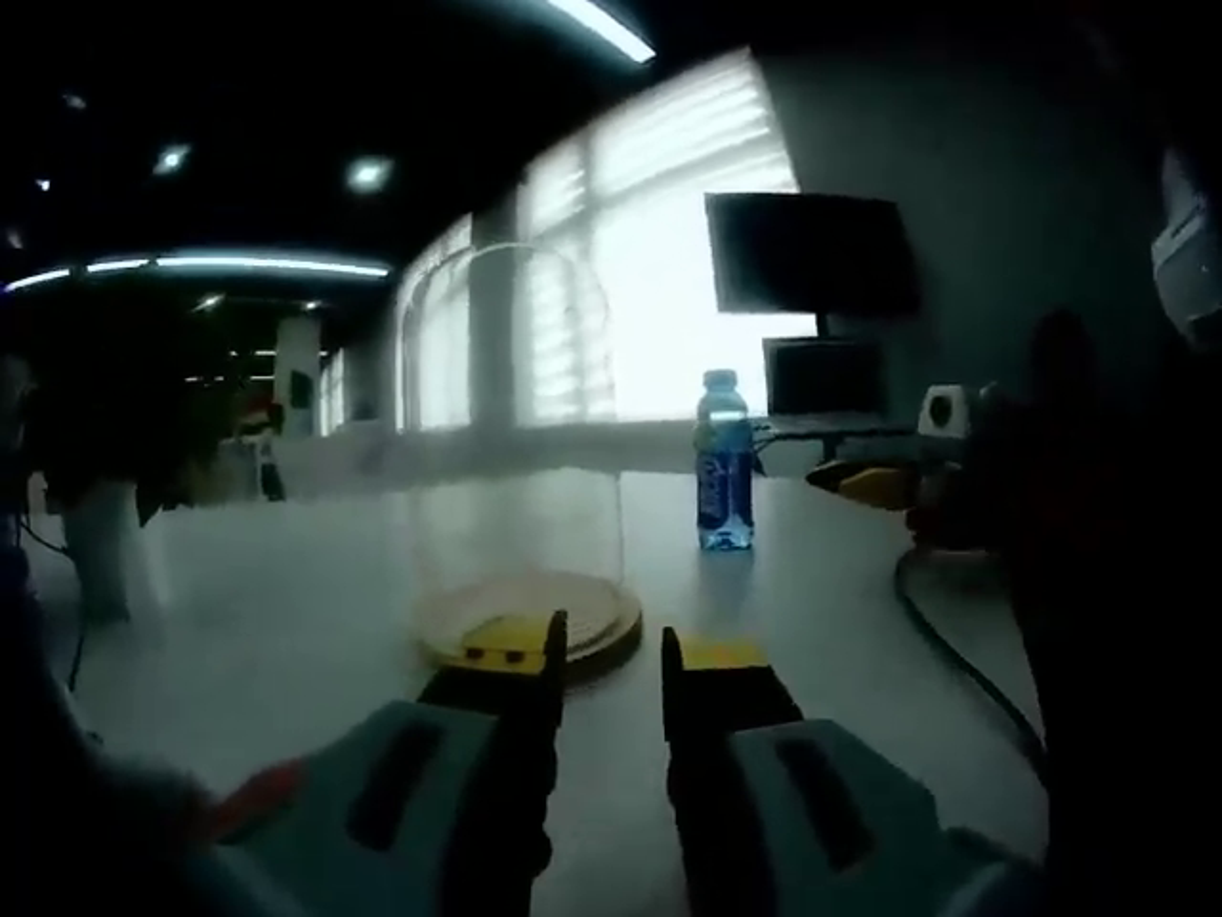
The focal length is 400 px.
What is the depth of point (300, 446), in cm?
102.7
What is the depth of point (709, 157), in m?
1.528
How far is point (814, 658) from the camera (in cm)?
21.1
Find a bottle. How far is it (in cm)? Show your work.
Pixel: (724, 463)
Endpoints: (695, 459), (757, 459)
Span in pixels = 757 - 695 = 62 px
Real span ≈ 7.5 cm
Depth = focal length · real span / span in pixels = 400 · 7.5 / 62 = 48.4 cm
